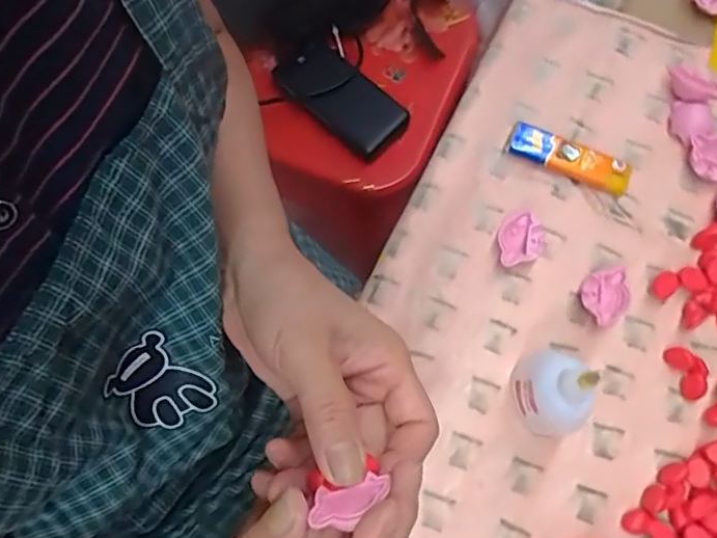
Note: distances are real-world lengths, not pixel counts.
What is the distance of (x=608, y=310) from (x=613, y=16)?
0.706 feet

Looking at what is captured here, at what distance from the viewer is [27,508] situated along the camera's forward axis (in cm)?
24.4

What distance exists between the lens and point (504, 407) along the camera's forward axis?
0.348m

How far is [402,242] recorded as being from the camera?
0.381 m

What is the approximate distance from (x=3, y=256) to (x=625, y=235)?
0.336 metres

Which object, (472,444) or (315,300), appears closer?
(315,300)

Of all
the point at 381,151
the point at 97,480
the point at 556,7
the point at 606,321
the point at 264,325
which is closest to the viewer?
the point at 264,325

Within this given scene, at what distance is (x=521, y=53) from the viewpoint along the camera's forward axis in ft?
1.386

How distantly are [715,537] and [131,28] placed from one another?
15.11 inches

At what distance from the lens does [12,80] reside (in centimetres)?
21.1

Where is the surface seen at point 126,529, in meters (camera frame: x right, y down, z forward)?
(-0.142, 0.159, 0.364)

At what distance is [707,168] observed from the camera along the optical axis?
1.236 feet

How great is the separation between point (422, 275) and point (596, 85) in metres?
0.182

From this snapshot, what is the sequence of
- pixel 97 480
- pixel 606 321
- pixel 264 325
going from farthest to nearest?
1. pixel 606 321
2. pixel 97 480
3. pixel 264 325

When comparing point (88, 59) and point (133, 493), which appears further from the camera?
point (133, 493)

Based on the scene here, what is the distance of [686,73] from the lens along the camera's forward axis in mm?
400

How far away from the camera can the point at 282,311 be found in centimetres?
27.1

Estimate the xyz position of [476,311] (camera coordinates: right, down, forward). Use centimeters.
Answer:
(7.3, 2.6, 36.4)

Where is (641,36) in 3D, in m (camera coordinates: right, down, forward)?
(0.197, -0.161, 0.414)

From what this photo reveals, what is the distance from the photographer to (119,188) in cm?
25.4

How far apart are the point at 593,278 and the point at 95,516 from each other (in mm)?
313

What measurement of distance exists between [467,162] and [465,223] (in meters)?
0.044

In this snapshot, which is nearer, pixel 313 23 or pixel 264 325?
pixel 264 325
